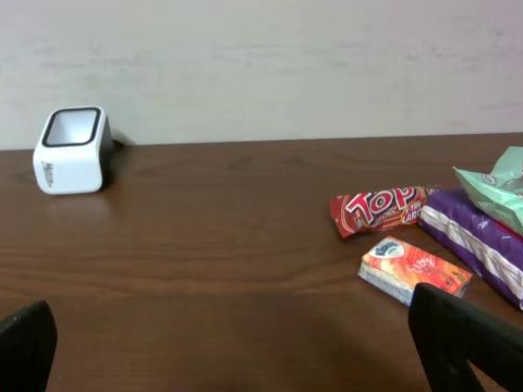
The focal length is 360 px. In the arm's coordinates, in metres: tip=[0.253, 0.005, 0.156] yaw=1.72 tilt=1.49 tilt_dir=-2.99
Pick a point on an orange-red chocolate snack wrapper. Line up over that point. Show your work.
Orange-red chocolate snack wrapper: at (366, 211)
Spot straight below the gripper: below the picture
Error right in the picture ≈ 0.142 m
Error up in the picture ≈ 0.242 m
Picture right, in the arm's axes = (cos(yaw), sin(yaw)) = (cos(1.72), sin(1.72)) = (-0.149, 0.989)
Picture up, in the arm's axes = (-sin(yaw), cos(yaw)) = (-0.989, -0.149)
Move = error right × picture right + error up × picture up = 0.142 × (-0.149, 0.989) + 0.242 × (-0.989, -0.149) = (-0.260, 0.104) m
Target = tip + move = (0.253, 0.005) + (-0.260, 0.104) = (-0.007, 0.109) m
Length of the move = √((-0.260)² + 0.104²) = 0.280 m
Lined up to begin with (within 0.02 m)? 0.280 ≥ 0.02, so no
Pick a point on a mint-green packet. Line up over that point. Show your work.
Mint-green packet: at (521, 194)
Spot straight below the gripper: below the picture
Error right in the picture ≈ 0.246 m
Error up in the picture ≈ 0.190 m
Picture right, in the arm's axes = (cos(yaw), sin(yaw)) = (cos(1.72), sin(1.72)) = (-0.149, 0.989)
Picture up, in the arm's axes = (-sin(yaw), cos(yaw)) = (-0.989, -0.149)
Move = error right × picture right + error up × picture up = 0.246 × (-0.149, 0.989) + 0.190 × (-0.989, -0.149) = (-0.225, 0.215) m
Target = tip + move = (0.253, 0.005) + (-0.225, 0.215) = (0.028, 0.220) m
Length of the move = √((-0.225)² + 0.215²) = 0.311 m
Lined up to begin with (within 0.02 m)? 0.311 ≥ 0.02, so no
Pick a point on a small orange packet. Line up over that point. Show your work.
Small orange packet: at (397, 266)
Spot straight below the gripper: below the picture
Error right in the picture ≈ 0.143 m
Error up in the picture ≈ 0.167 m
Picture right, in the arm's axes = (cos(yaw), sin(yaw)) = (cos(1.72), sin(1.72)) = (-0.149, 0.989)
Picture up, in the arm's axes = (-sin(yaw), cos(yaw)) = (-0.989, -0.149)
Move = error right × picture right + error up × picture up = 0.143 × (-0.149, 0.989) + 0.167 × (-0.989, -0.149) = (-0.186, 0.117) m
Target = tip + move = (0.253, 0.005) + (-0.186, 0.117) = (0.067, 0.122) m
Length of the move = √((-0.186)² + 0.117²) = 0.220 m
Lined up to begin with (within 0.02 m)? 0.220 ≥ 0.02, so no
